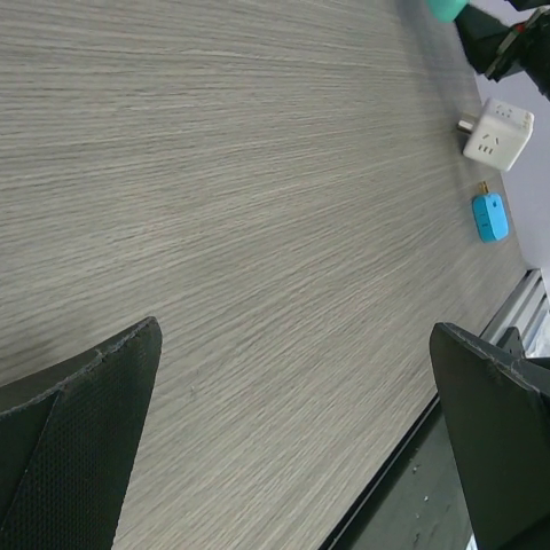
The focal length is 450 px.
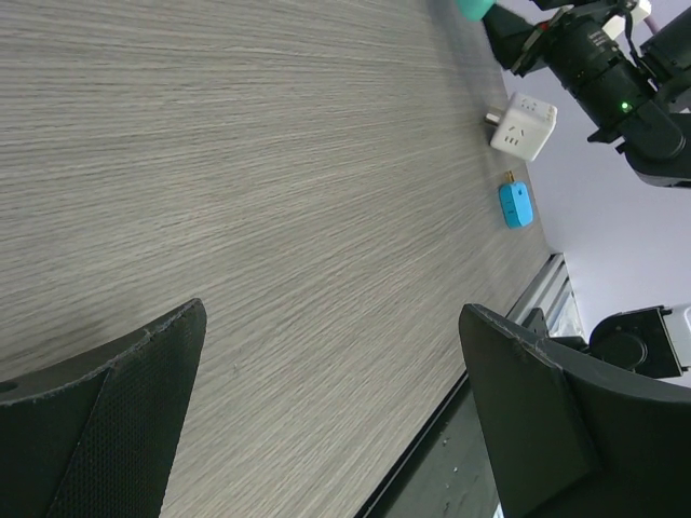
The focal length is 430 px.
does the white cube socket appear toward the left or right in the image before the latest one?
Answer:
right
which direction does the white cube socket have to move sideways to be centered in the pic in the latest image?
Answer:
left
